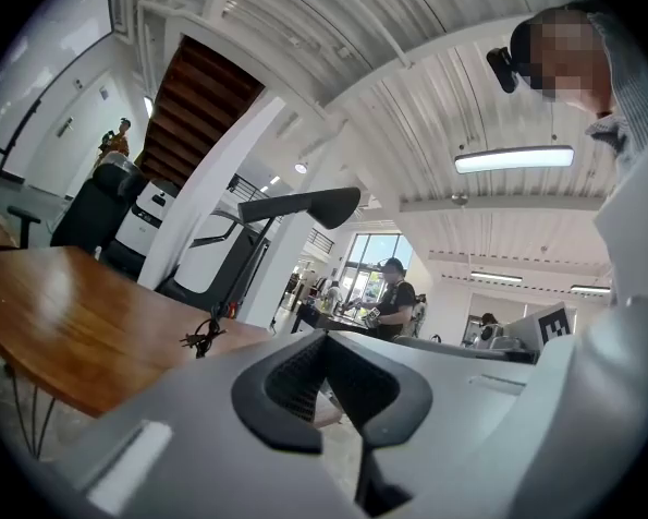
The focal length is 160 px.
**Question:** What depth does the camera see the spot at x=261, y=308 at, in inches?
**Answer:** approx. 48.2 in

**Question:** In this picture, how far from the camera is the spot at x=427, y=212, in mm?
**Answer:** approx. 2172 mm

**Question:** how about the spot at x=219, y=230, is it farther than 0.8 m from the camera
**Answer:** yes

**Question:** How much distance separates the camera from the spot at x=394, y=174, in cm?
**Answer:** approx. 206.8 cm

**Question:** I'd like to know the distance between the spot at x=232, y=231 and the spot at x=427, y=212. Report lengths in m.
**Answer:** approx. 2.572 m

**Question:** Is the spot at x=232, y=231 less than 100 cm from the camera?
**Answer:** no

